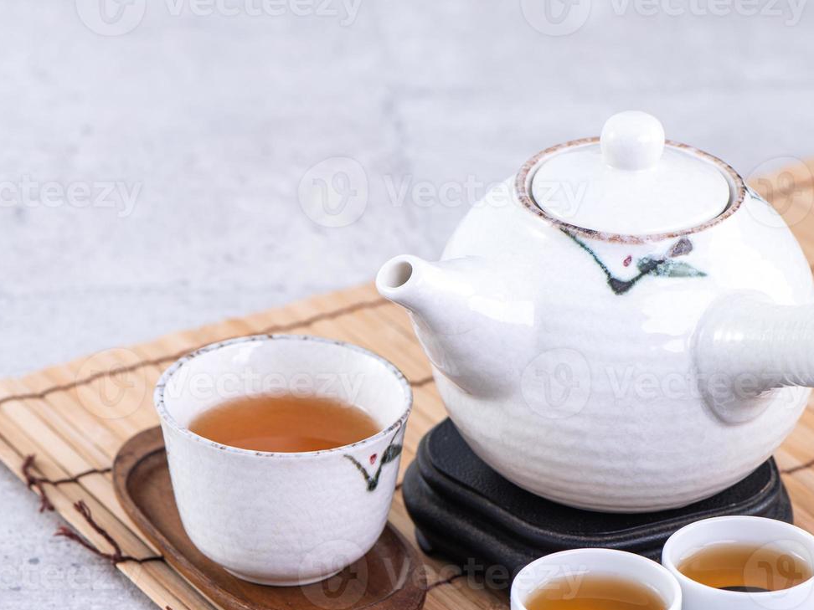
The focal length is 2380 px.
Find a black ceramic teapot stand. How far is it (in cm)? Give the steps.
Location: (535, 522)
Edge pixels: (406, 504), (790, 518)
Size in pixels = √((790 - 406)² + (518 - 504)²) = 384 px
Real size ≈ 12.6 cm
Depth = focal length · real size / size in pixels = 2380 · 12.6 / 384 = 78.1 cm
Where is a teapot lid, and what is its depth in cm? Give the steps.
Location: (630, 181)
Edge pixels: (524, 170), (734, 184)
Size in pixels = √((734 - 524)² + (184 - 170)²) = 210 px
Real size ≈ 6.5 cm
Depth = focal length · real size / size in pixels = 2380 · 6.5 / 210 = 73.7 cm
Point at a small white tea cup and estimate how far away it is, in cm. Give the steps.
Location: (282, 486)
Edge pixels: (270, 334), (295, 585)
Size in pixels = √((295 - 270)² + (585 - 334)²) = 252 px
Real size ≈ 8.0 cm
Depth = focal length · real size / size in pixels = 2380 · 8.0 / 252 = 75.6 cm
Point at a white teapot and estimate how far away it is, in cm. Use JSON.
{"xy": [642, 323], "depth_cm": 71.7}
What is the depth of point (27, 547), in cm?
82.1
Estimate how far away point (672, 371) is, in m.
0.72
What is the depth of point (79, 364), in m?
0.93
